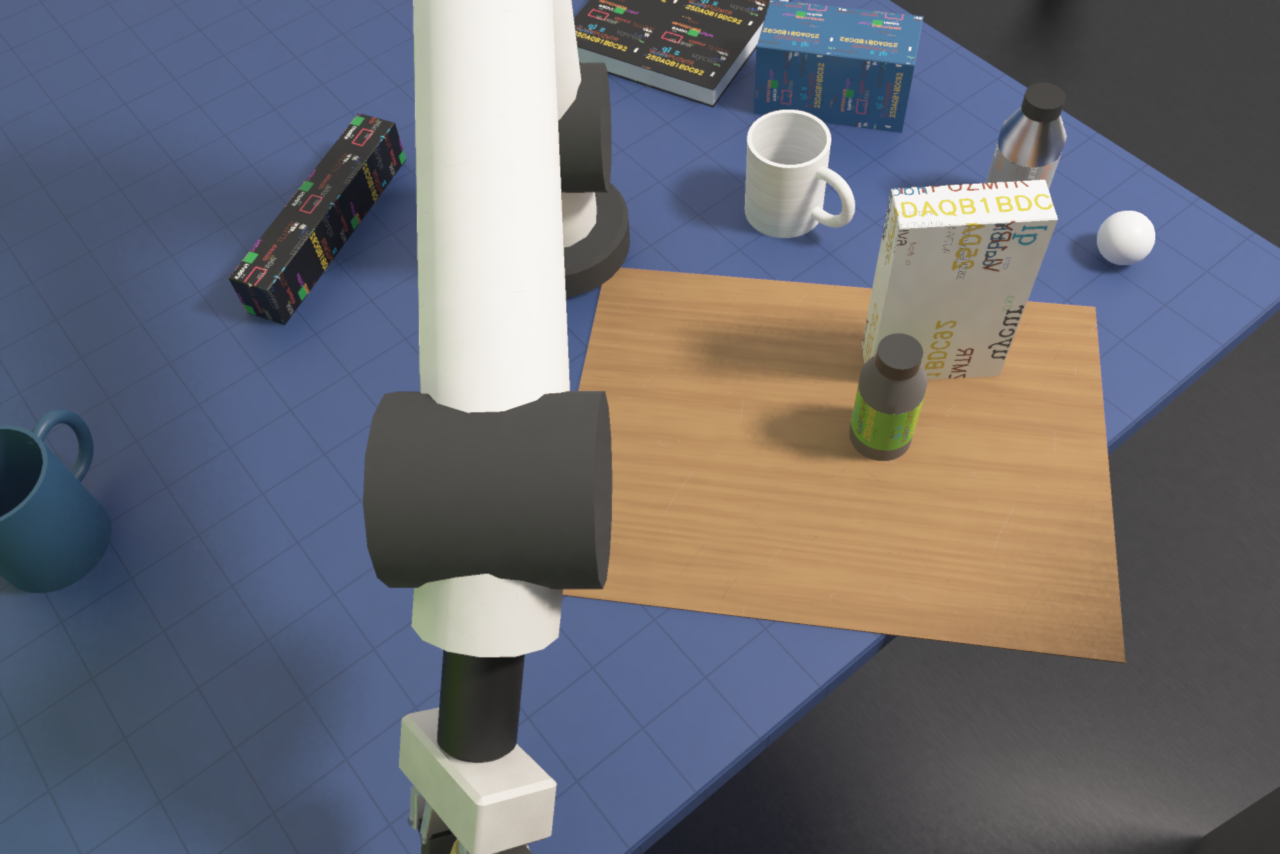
Tell me which of the spot at pixel (732, 54) and the mug at (791, 187) sits nearer to the lens.
The mug at (791, 187)
how much behind the spot at pixel (460, 291) is the ball at (1125, 238)
Use mm.
360 mm
What distance separates the box at (836, 64) from the camera (mm)?
961 mm
Distance of the box at (836, 64) relative to the ball at (1125, 238) (mm)?
280 mm
Has the spot at pixel (1081, 248) got more than 500 mm of space between it and the camera? Write 1 for yes and 0 for no.
1
How far into the scene is the spot at pixel (1135, 796), counting from the camera (mm)?
1583 mm
Can you tell how far the spot at pixel (18, 569) is from the camera (mm)?
765 mm
